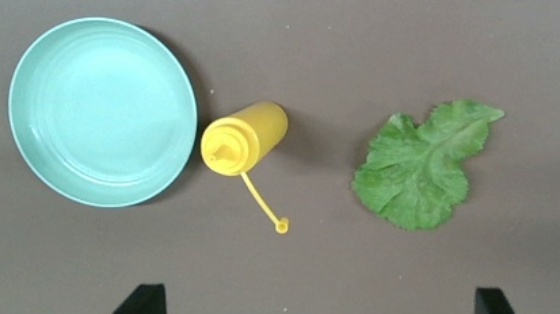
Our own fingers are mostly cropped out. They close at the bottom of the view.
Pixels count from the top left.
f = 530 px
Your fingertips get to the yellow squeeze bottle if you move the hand 8 cm to the left, 1 cm up and 25 cm forward.
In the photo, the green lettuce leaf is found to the right of the gripper.
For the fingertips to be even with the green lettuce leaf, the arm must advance 38 cm.
